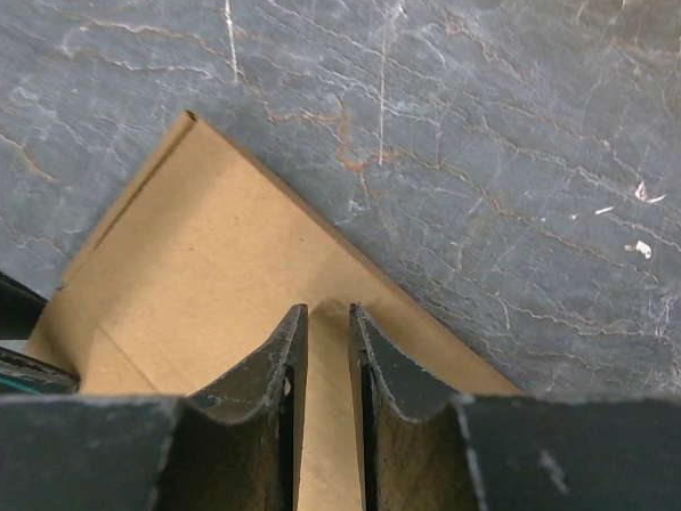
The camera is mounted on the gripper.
Between the point at (301, 99) and the point at (658, 366), the object deeper in the scene is the point at (301, 99).
Between the point at (63, 215) and the point at (193, 217), the object deeper in the scene is the point at (63, 215).
Between the point at (67, 175) and the point at (534, 76), the object deeper in the scene is the point at (67, 175).
The scene depth at the point at (451, 291) is 20.6 cm.
The point at (63, 215) lies at a distance from the point at (67, 175) of about 2.3 cm.
As the crow flies, the point at (193, 217) to the point at (534, 76) is 16.8 cm.
The actual distance between the point at (301, 99) and the point at (451, 291) is close to 12.1 cm.
